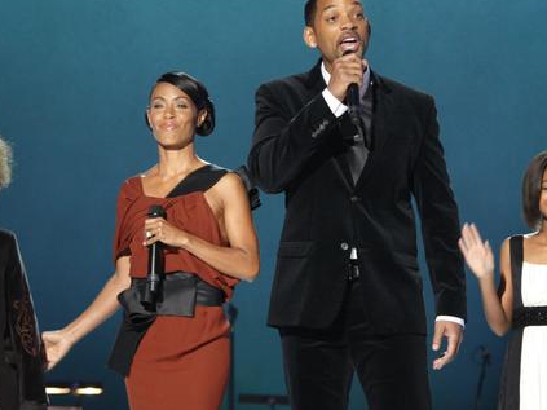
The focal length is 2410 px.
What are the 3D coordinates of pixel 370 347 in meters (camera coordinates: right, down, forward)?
(0.22, 0.32, 5.36)

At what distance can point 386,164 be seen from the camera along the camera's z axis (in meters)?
5.55

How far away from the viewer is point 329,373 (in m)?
5.34

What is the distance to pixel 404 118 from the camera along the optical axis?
5.70 meters

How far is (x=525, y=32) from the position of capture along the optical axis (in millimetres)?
15240

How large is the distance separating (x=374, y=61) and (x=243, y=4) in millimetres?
914

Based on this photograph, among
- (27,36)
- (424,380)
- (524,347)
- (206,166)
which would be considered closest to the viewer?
(424,380)

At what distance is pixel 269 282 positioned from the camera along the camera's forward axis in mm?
15320

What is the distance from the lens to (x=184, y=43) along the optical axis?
50.4ft

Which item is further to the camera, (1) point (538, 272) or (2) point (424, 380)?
(1) point (538, 272)

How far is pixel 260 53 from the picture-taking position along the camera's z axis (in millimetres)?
15415

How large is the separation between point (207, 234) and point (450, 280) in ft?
3.74

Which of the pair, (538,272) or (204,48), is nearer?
(538,272)

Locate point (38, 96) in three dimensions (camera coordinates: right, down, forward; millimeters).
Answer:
(-1498, -691, 15332)

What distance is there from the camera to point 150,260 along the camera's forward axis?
6.27m

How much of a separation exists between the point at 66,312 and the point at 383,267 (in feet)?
32.3

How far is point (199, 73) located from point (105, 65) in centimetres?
60

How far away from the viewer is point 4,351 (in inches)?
275

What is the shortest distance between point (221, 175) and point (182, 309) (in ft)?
1.62

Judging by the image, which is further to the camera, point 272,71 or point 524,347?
point 272,71

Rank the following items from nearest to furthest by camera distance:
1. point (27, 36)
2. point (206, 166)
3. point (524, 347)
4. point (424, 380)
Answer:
point (424, 380) → point (206, 166) → point (524, 347) → point (27, 36)

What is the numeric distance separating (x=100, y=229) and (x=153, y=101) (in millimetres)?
8523

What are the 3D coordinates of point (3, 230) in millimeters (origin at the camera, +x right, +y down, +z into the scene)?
(-819, 78, 7302)
